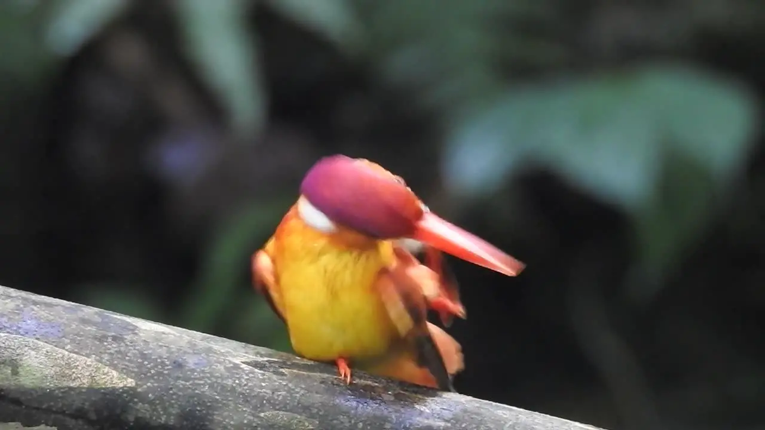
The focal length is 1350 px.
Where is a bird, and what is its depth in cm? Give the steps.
Position in the image: (368, 275)
Endpoints: (297, 200), (459, 369)
Span in the image = sqrt((459 - 297)^2 + (369 - 200)^2) = 234 px
True span: about 6.1 cm
Distance from the camera = focal length * true span / span in the image = 1350 * 6.1 / 234 = 35.2 cm
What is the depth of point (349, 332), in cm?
35.4
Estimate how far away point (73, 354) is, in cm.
33.8
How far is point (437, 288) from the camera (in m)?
0.358
